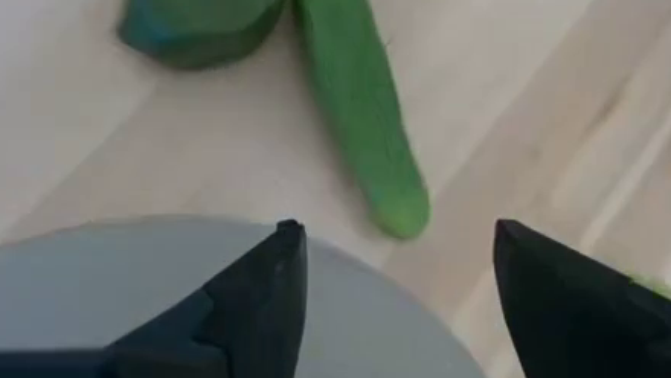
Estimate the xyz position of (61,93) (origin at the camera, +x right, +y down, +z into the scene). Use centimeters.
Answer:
(-12.2, -4.3, 21.9)

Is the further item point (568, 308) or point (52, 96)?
point (52, 96)

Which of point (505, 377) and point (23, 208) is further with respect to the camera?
point (505, 377)

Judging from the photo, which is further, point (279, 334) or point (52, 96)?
point (52, 96)

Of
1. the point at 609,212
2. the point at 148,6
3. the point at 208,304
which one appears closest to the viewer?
the point at 208,304

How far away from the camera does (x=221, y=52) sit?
0.220 meters

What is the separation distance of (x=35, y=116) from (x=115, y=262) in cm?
7.3

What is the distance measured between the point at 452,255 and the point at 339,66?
4.58 inches

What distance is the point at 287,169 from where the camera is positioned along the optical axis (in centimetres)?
24.3

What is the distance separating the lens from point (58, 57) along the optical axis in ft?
0.722

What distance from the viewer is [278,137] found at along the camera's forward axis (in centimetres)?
24.3

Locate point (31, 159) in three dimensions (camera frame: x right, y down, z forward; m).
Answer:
(-0.132, -0.013, 0.214)

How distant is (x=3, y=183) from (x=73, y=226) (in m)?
0.034

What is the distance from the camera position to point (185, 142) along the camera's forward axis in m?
0.232

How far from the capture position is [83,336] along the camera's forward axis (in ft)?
0.697

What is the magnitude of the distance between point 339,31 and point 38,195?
15.0cm

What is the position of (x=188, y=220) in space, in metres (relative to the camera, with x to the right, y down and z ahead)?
(-0.067, 0.014, 0.228)

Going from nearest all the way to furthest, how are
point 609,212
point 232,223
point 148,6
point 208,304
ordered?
point 208,304
point 148,6
point 232,223
point 609,212

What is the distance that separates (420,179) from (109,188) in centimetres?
14.2

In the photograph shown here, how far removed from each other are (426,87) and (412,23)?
36 mm

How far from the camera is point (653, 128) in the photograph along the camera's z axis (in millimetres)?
304

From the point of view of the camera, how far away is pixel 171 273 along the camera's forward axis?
0.223 metres

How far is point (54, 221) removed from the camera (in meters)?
0.215
